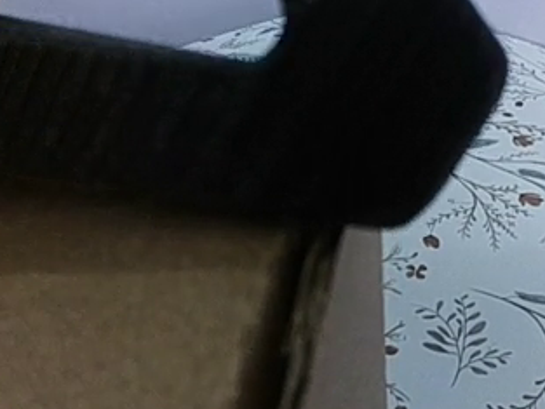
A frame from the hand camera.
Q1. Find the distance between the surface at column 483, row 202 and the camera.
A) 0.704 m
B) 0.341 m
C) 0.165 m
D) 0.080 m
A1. B) 0.341 m

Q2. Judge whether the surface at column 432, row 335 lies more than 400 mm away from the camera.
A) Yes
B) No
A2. B) No

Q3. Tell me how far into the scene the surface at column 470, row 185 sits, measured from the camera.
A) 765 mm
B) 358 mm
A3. B) 358 mm

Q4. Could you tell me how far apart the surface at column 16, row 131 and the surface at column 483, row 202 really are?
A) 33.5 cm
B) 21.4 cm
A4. A) 33.5 cm

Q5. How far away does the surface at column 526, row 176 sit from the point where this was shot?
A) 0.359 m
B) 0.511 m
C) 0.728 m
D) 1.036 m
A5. A) 0.359 m

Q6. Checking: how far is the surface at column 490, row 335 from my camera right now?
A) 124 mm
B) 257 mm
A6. B) 257 mm

